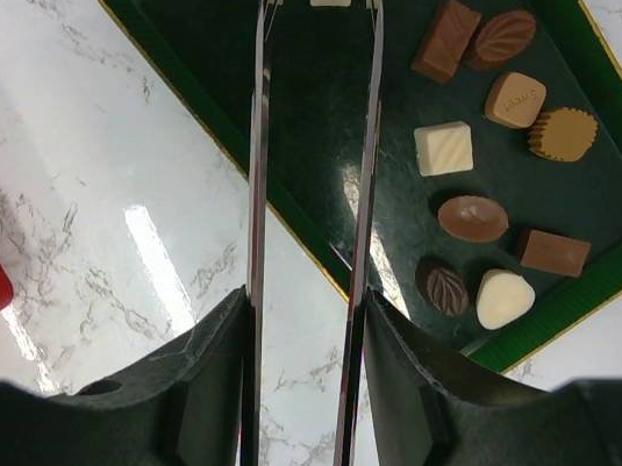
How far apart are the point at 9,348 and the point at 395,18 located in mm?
296

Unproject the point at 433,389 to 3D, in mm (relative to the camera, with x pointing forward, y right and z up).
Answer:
(71, 19, -25)

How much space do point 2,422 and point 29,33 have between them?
0.866 ft

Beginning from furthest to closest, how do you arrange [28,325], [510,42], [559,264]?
1. [28,325]
2. [559,264]
3. [510,42]

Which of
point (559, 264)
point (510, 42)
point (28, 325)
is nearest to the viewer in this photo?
point (510, 42)

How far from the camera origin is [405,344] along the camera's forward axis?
97 millimetres

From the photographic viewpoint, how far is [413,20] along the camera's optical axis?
237 mm

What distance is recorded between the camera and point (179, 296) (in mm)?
271

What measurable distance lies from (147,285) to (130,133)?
8.8 cm

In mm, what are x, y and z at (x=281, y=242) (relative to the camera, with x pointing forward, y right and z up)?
(265, -17, -5)

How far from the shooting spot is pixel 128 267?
0.873ft

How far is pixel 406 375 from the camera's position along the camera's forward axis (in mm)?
81

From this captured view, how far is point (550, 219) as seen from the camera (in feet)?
0.87

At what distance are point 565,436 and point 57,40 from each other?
0.28 metres

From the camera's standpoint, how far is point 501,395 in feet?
0.21

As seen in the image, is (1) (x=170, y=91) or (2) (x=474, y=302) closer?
(1) (x=170, y=91)

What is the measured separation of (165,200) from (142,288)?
56 millimetres

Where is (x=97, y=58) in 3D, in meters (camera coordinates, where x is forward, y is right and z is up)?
(0.239, -0.113, 0.092)

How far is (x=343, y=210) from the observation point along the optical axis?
259mm

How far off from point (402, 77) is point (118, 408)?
0.23 meters

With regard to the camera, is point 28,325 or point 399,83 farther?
point 28,325

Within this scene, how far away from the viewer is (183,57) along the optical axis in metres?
0.24
